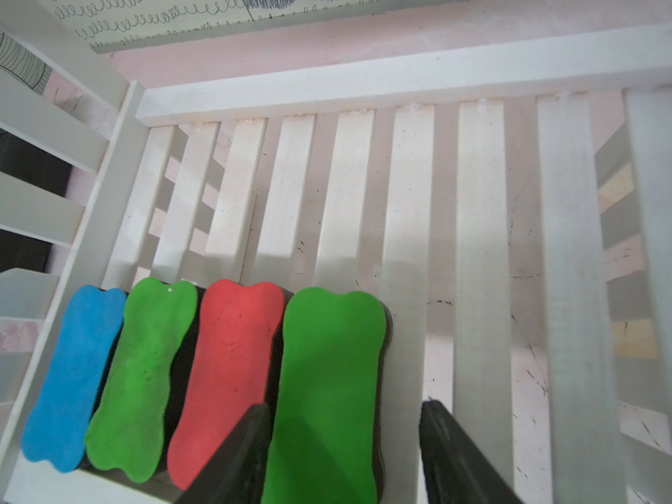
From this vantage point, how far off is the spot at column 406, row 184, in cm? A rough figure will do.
The depth is 13 cm.
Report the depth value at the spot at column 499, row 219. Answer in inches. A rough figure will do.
It's 5 in away.
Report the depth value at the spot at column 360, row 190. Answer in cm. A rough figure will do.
It's roughly 14 cm from the lens.
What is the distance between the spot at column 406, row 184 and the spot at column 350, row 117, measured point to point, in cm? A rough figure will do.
Somewhere around 5 cm.
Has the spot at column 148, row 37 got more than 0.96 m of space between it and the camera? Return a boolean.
False
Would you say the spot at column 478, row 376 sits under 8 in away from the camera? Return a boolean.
True
